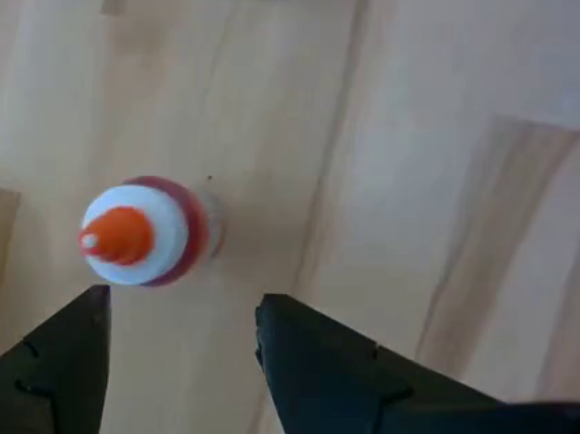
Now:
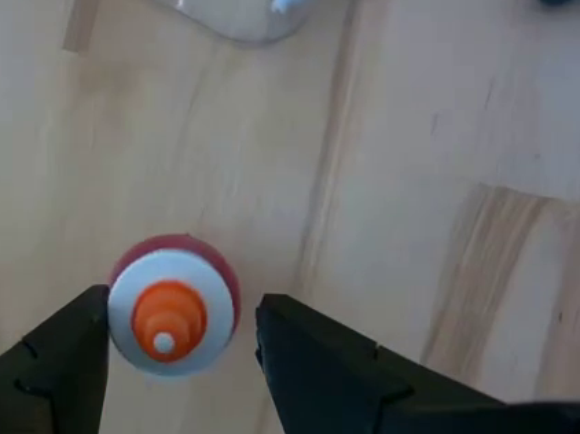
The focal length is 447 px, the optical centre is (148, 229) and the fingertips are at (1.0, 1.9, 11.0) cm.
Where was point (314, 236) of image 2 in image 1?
[329, 180]
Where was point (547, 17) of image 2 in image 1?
out of view
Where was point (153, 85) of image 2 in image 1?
[179, 41]
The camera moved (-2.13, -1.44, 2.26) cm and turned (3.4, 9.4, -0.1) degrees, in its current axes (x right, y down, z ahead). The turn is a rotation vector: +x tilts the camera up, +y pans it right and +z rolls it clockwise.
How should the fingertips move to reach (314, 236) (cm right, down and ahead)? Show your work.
Match in image 1: (329, 180)
Lens distortion: small
Without the rotation = (329, 180) rotated by (-3.4, -9.4, 0.1) degrees = (248, 209)
Parallax in x = 248 - 314 = -66 px
Pixels from centre = 248 - 148 = 100 px
Depth = (focal length × move right - pixels from centre × move ahead) / parallax = (447 × (-2.13) - 100 × 2.26) / (-66) = (-952.11 - 226) / (-66) = -1178.11 / (-66) = 17.9 cm
Right of the camera = (x - centre x) × depth / focal length = (314 - 148) × 17.9 / 447 = 6.6 cm
Down from the camera = (y - centre y) × depth / focal length = (236 - 229) × 17.9 / 447 = 0.3 cm
Offset = (right, down, depth) - fingertips = (6.6, 0.3, 17.9) - (1.0, 1.9, 11.0) = (5.6, -1.6, 6.9) cm
If I closed now, would that point be between the fingertips? no
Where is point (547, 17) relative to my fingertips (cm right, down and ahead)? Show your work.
Match in image 1: out of view, so can't triangulate
Depth by eye ≈ 17.7 cm
Right of the camera ≈ 16.0 cm
Down from the camera ≈ -8.5 cm
Offset = (right, down, depth) - fingertips = (16.0, -8.5, 17.7) - (1.0, 1.9, 11.0) = (15.0, -10.4, 6.7) cm
If I closed now, would that point be between the fingertips? no
